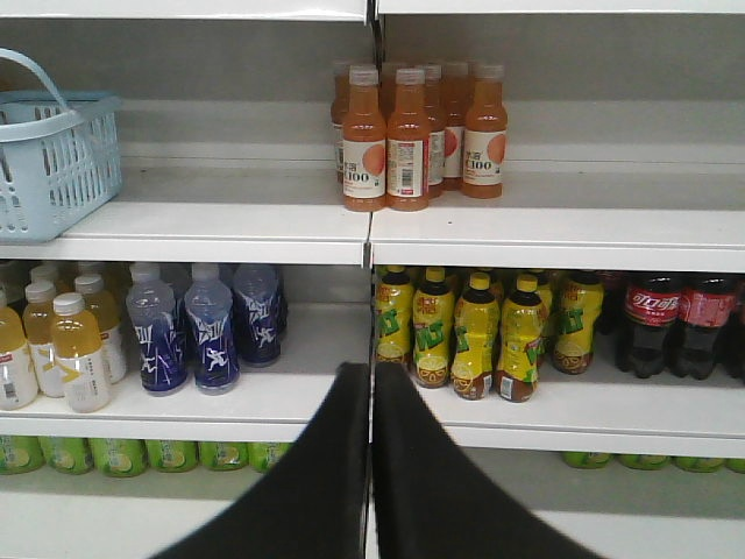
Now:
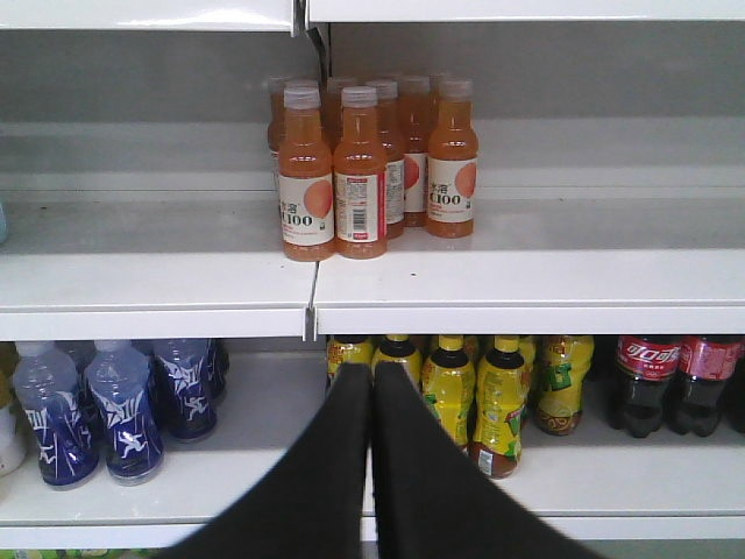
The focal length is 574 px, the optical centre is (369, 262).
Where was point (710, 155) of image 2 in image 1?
[715, 135]
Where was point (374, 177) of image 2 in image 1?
[420, 142]
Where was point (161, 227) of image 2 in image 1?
[241, 186]
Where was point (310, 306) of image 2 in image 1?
[367, 242]
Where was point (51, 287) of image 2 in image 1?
[164, 223]
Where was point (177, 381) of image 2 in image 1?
[252, 313]
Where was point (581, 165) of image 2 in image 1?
[599, 143]
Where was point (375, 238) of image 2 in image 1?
[419, 194]
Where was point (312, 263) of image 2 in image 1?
[367, 213]
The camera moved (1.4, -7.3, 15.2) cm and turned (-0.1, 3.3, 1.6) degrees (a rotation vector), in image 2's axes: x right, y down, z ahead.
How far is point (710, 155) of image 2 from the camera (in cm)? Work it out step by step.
Same point in image 1: (715, 135)
Lens distortion: small
Without the rotation = (715, 135) rotated by (0.1, -3.3, -1.6) degrees = (668, 129)
Parallax in x = 668 − 710 = -42 px
Pixels from centre = 668 − 369 = 299 px
Depth = (focal length × move right − pixels from centre × move ahead) / parallax = (574 × 1.4 − 299 × 15.2) / (-42) = (803.6 − 4544.8) / (-42) = -3741.2 / (-42) = 89.1 cm
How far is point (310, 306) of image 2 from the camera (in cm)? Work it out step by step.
Same point in image 1: (367, 242)
Lens distortion: small
Without the rotation = (367, 242) rotated by (0.1, -3.3, -1.6) degrees = (333, 241)
Parallax in y = 241 − 306 = -65 px
Pixels from centre = 241 − 262 = -21 px
Depth = (focal length × move down − pixels from centre × move ahead) / parallax = (574 × (-7.3) − (-21) × 15.2) / (-65) = (-4190.2 − (-319.2)) / (-65) = -3871 / (-65) = 59.6 cm
